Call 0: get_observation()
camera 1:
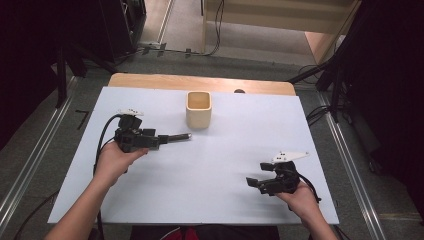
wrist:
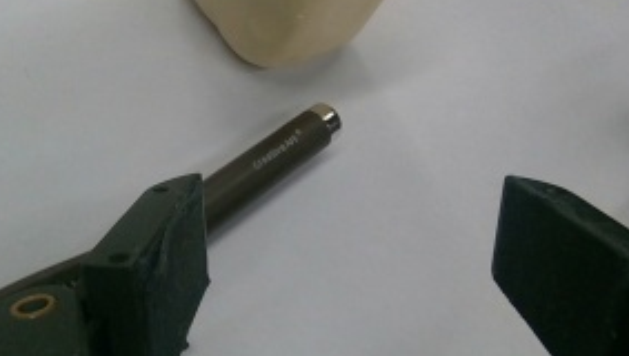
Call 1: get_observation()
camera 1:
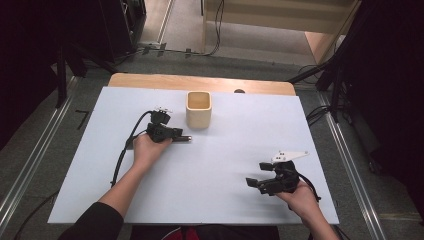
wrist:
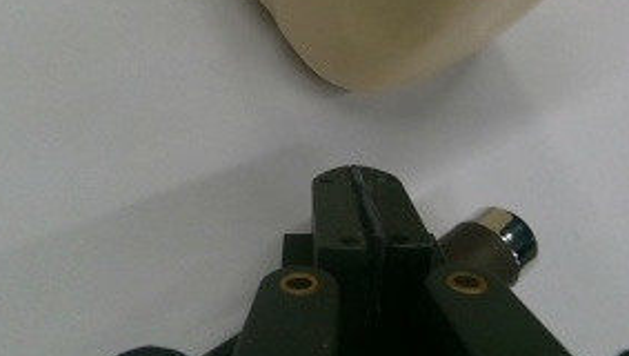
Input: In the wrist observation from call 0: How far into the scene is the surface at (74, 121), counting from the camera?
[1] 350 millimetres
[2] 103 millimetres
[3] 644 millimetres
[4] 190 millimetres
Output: [4]
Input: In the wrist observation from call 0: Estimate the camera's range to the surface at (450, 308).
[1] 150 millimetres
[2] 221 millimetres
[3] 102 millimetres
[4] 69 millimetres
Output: [2]
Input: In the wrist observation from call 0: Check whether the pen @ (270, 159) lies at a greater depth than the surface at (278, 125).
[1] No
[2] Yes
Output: [1]
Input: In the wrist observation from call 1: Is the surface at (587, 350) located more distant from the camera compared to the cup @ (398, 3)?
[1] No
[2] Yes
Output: [2]
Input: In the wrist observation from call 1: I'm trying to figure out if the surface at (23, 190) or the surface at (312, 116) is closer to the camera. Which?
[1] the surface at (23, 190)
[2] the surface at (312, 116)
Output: [1]
